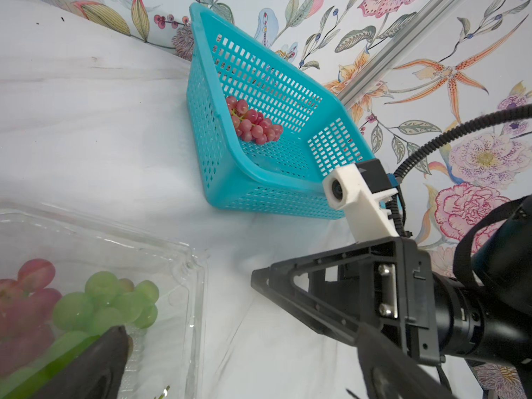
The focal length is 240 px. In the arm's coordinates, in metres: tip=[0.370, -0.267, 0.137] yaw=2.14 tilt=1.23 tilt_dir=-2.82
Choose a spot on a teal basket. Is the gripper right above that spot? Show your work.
Teal basket: pixel (268, 178)
Going straight down, the gripper lands at: (146, 373)
Gap right in the image ~ 0.038 m
Gap up in the image ~ 0.122 m
Image right, in the arm's axes = (cos(yaw), sin(yaw)) = (cos(2.14), sin(2.14)) = (-0.539, 0.842)
Image up, in the arm's axes = (-sin(yaw), cos(yaw)) = (-0.842, -0.539)
Move = gap right * image right + gap up * image up = 0.038 * (-0.539, 0.842) + 0.122 * (-0.842, -0.539) = (-0.123, -0.034) m
Target = tip + move = (0.370, -0.267) + (-0.123, -0.034) = (0.247, -0.301) m
Length of the move = sqrt((-0.123)**2 + (-0.034)**2) = 0.128 m
Lined up (within 0.02 m)? 0.128 >= 0.02, so no
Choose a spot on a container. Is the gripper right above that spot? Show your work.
Container: pixel (3, 232)
Going straight down, the gripper lands at: (146, 373)
Gap right in the image ~ -0.118 m
Gap up in the image ~ 0.071 m
Image right, in the arm's axes = (cos(yaw), sin(yaw)) = (cos(2.14), sin(2.14)) = (-0.539, 0.842)
Image up, in the arm's axes = (-sin(yaw), cos(yaw)) = (-0.842, -0.539)
Move = gap right * image right + gap up * image up = -0.118 * (-0.539, 0.842) + 0.071 * (-0.842, -0.539) = (0.004, -0.138) m
Target = tip + move = (0.370, -0.267) + (0.004, -0.138) = (0.374, -0.405) m
Length of the move = sqrt(0.004**2 + (-0.138)**2) = 0.138 m
Lined up (within 0.02 m)? 0.138 >= 0.02, so no
